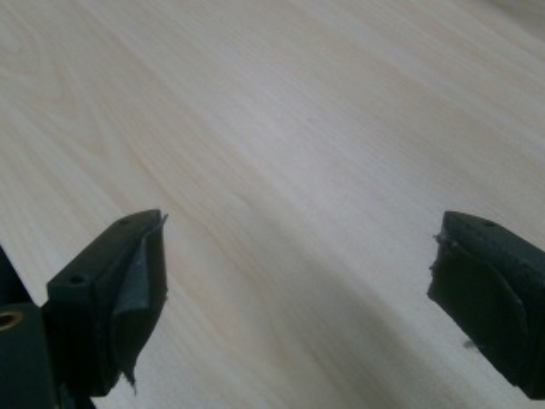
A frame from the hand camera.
the spot at pixel x=46, y=254 further from lens than the spot at pixel x=215, y=17

No

Is the spot at pixel x=184, y=256 at less than 0.08 metres from the camera?

No

For the log: distance between the spot at pixel x=215, y=17 and the spot at pixel x=46, y=254 (meters)? Just the number.

0.148

For this image, determine the depth of the spot at pixel x=79, y=17. Answer in meters. Just the number.

0.216

